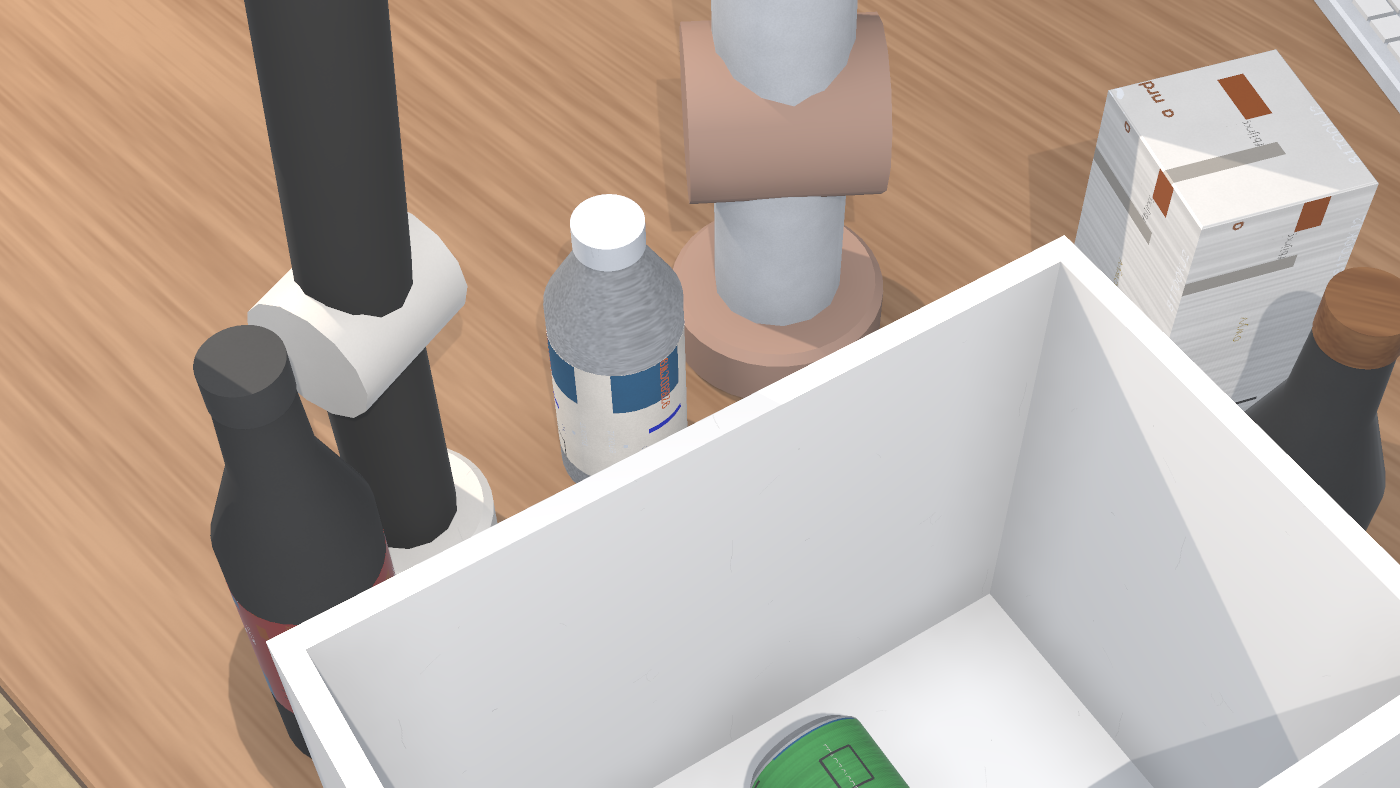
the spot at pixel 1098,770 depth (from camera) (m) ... 0.75
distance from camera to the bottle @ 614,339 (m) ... 0.75
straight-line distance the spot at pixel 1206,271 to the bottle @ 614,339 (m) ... 0.23
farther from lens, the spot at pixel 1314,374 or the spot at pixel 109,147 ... spot at pixel 109,147
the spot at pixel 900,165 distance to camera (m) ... 0.97
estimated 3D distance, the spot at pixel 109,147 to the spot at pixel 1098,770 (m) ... 0.60
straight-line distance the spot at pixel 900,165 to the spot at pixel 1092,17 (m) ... 0.16
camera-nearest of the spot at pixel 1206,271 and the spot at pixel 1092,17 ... spot at pixel 1206,271
